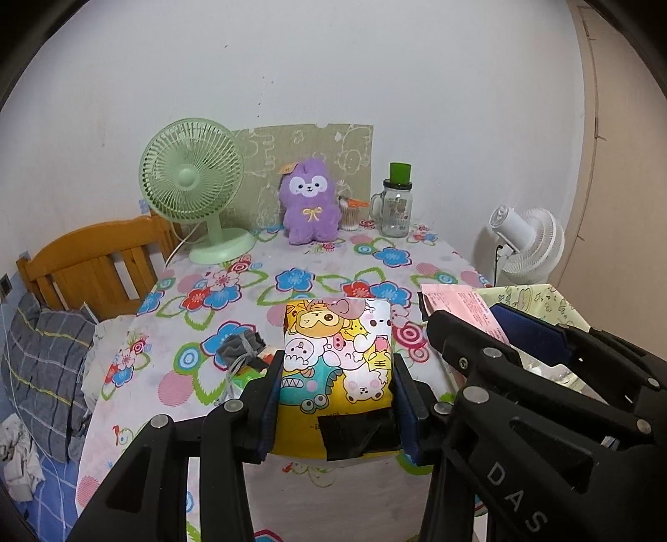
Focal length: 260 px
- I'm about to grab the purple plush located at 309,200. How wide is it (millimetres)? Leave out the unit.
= 128
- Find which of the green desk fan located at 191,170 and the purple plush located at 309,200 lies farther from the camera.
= purple plush
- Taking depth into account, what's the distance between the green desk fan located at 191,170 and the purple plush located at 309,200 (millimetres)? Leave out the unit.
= 284
